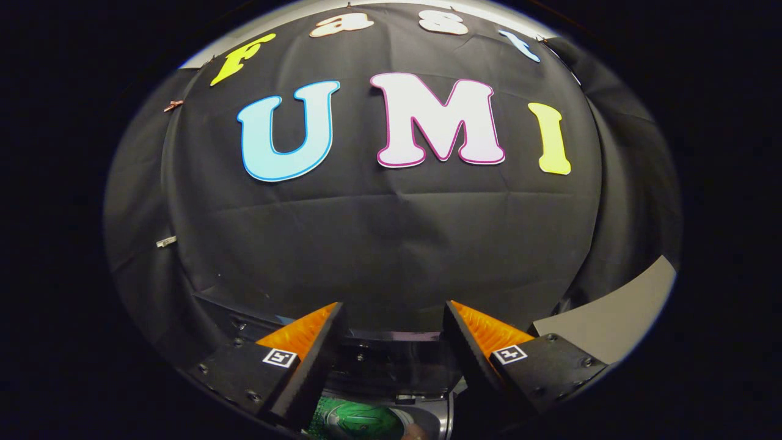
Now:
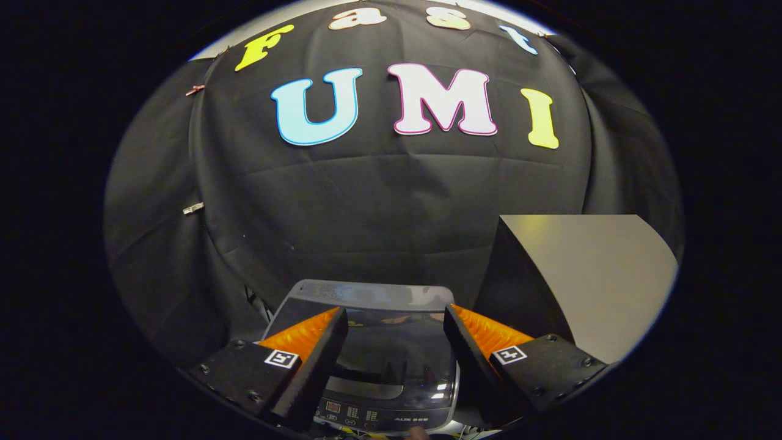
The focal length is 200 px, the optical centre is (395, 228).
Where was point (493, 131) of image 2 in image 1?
[501, 158]
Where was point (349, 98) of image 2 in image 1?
[323, 119]
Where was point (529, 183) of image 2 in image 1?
[540, 219]
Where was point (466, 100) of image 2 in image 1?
[468, 119]
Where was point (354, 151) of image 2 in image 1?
[329, 190]
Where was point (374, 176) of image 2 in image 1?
[353, 222]
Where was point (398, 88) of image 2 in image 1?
[382, 105]
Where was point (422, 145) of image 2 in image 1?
[413, 181]
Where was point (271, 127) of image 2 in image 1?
[236, 156]
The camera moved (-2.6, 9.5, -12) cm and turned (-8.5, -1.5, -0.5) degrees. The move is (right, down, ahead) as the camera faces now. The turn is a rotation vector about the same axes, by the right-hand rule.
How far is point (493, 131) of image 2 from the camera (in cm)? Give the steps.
Match in image 1: (501, 158)
Lens distortion: too large to triangulate
Depth by eye: about 55.2 cm
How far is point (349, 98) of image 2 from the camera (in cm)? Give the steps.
Match in image 1: (323, 119)
Lens distortion: too large to triangulate
Depth by eye: about 48.7 cm
